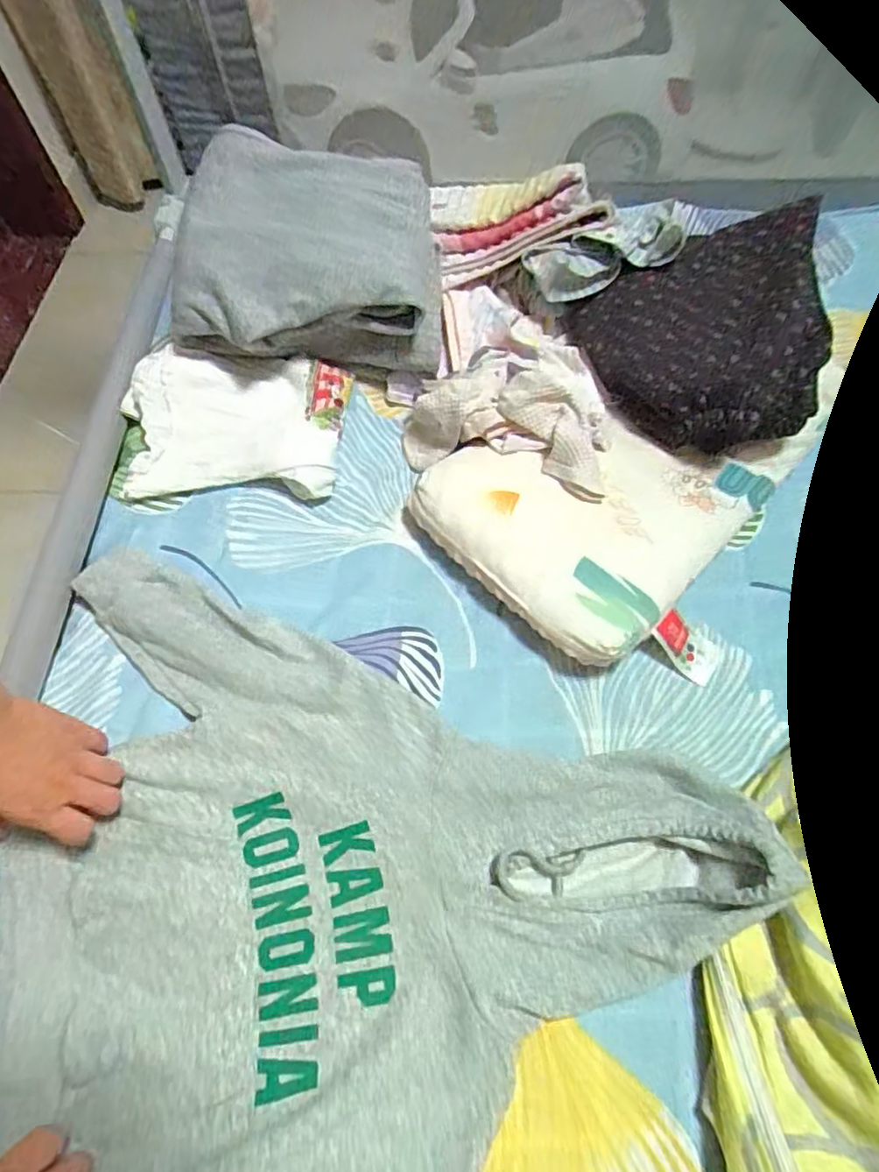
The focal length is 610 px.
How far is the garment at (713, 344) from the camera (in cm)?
62.2
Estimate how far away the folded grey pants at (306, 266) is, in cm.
64.1
